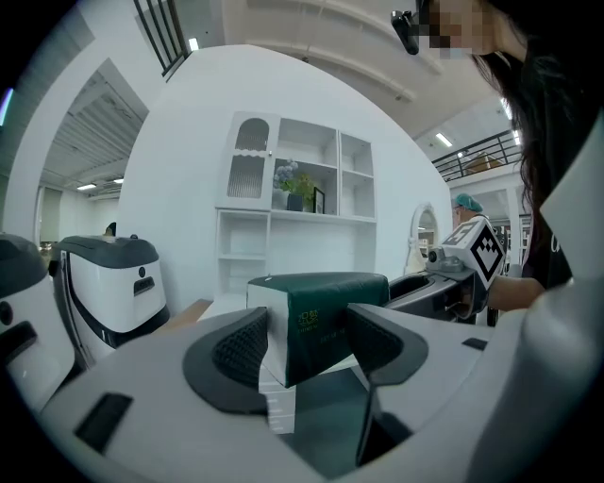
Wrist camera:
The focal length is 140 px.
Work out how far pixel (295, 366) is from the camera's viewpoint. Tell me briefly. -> 3.7in from the camera.
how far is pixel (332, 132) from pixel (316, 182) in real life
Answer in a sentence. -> It's about 15.3in.
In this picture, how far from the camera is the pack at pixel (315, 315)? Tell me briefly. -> Roughly 4.0in from the viewpoint.
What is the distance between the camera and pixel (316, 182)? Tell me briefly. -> 40.4in from the camera.
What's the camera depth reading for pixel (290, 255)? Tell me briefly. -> About 40.4in from the camera.
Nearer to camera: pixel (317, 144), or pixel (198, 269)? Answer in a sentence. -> Pixel (198, 269) is in front.
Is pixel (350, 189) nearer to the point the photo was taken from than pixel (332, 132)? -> no
